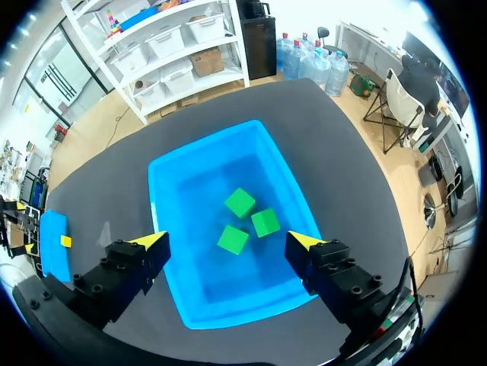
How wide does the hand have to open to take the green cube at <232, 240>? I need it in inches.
I'd put it at 1.2in.

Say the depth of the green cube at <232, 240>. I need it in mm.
It's about 186mm away.

